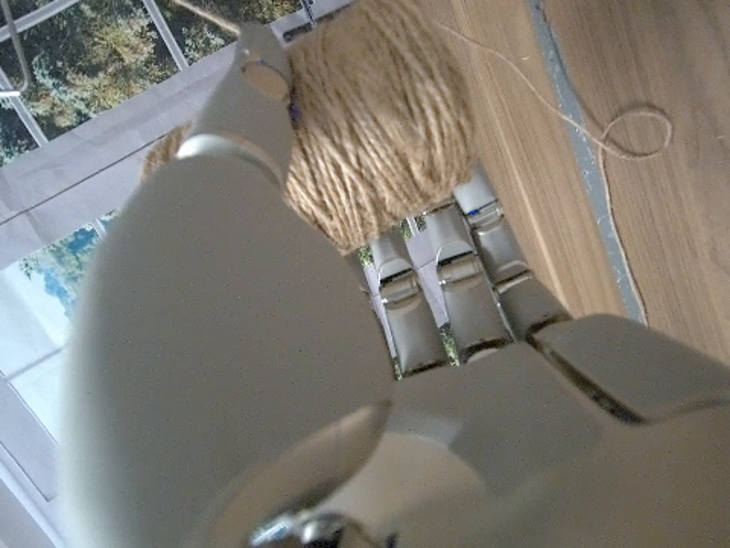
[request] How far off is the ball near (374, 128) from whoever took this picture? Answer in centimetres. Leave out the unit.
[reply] 9.9
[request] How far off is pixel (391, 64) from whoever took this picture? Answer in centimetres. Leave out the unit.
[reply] 9.8
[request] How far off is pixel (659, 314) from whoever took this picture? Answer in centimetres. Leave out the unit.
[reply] 29.2
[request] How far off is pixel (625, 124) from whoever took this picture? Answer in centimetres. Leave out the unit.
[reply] 24.4
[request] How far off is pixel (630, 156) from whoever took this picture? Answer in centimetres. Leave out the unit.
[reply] 25.1
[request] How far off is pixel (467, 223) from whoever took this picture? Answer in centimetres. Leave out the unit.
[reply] 13.0
